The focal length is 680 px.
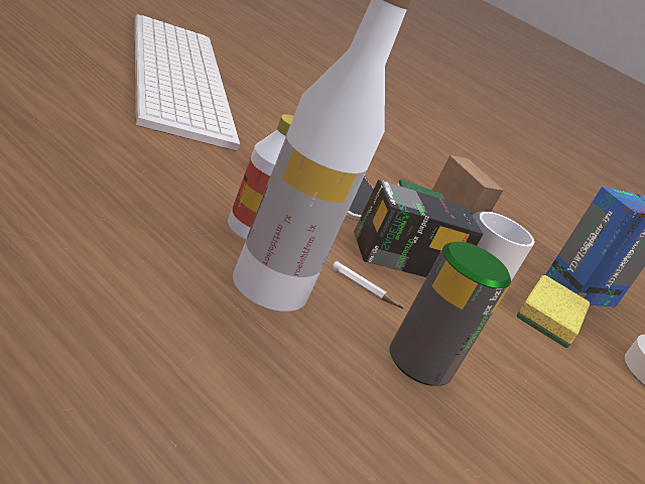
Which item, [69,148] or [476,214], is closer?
[69,148]

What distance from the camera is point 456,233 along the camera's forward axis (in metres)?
0.772

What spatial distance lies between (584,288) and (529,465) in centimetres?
36.9

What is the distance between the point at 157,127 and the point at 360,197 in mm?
271

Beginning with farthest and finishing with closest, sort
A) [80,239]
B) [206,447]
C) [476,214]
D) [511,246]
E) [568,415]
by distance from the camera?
[476,214], [511,246], [568,415], [80,239], [206,447]

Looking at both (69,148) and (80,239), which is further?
(69,148)

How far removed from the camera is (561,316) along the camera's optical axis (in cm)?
79.2

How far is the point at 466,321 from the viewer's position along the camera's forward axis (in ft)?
1.907

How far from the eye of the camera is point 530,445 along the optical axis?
0.603 m

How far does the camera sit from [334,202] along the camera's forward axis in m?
0.582

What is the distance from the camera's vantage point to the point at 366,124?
551 mm

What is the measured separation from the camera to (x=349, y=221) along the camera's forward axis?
85.0 cm

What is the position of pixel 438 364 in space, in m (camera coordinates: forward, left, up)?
(0.604, -0.104, -0.109)

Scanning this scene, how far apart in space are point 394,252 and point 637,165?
4.362 ft

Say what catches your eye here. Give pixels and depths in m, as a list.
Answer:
- box (611,246): 0.850 m
- pencil (364,283): 0.718 m
- keyboard (180,85): 0.978 m

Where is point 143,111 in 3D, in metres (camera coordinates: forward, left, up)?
(0.859, 0.221, 0.162)

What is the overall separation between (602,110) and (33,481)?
95.03 inches

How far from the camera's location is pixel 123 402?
474mm
